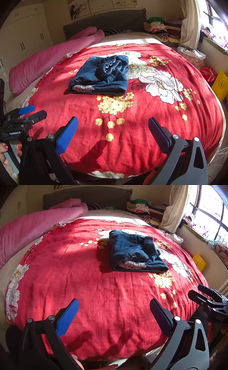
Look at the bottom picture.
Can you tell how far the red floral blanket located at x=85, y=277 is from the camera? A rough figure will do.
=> 20 centimetres
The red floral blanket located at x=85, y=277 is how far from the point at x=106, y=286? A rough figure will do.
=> 5 centimetres
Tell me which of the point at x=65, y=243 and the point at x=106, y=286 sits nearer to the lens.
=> the point at x=106, y=286
